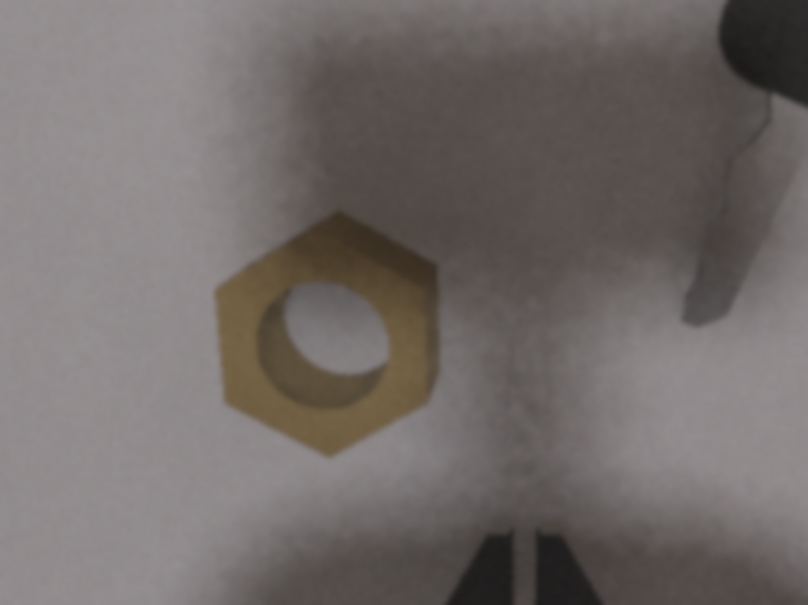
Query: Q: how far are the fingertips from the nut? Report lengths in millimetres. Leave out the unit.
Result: 40
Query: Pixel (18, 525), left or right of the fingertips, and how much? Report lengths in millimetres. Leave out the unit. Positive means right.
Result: -73
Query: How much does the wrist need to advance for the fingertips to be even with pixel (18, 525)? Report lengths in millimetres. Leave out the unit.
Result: 9
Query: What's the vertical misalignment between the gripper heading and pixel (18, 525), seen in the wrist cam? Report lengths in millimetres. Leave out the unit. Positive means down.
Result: -4
